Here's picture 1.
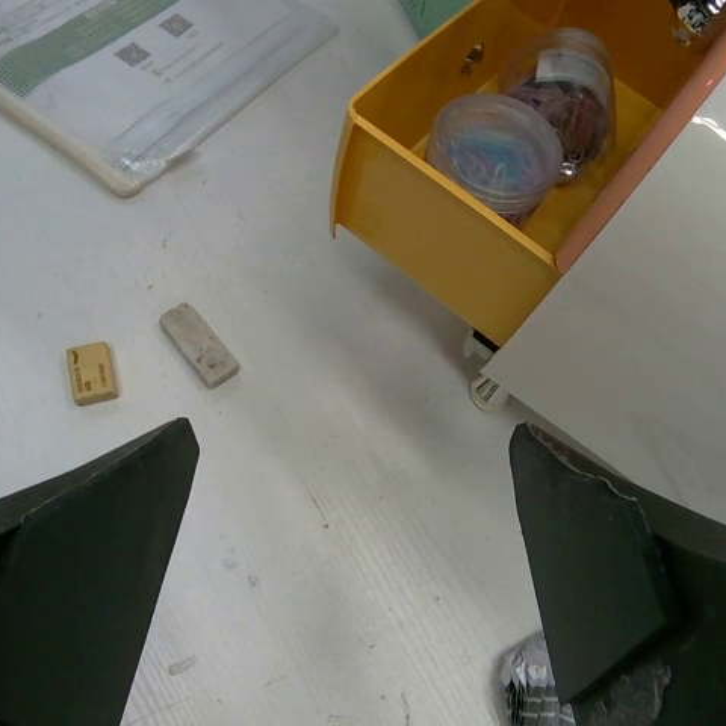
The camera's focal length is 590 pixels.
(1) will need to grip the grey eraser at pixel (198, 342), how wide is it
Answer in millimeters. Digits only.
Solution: 22
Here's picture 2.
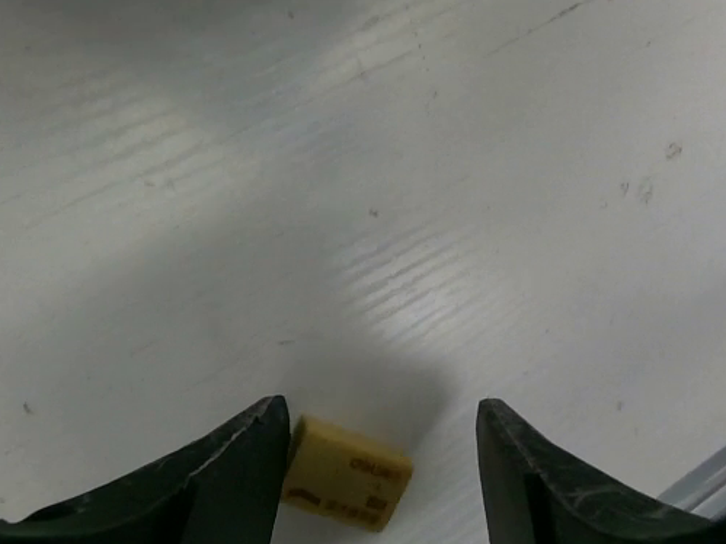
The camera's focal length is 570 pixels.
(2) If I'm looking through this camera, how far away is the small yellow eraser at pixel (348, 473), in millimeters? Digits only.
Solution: 154
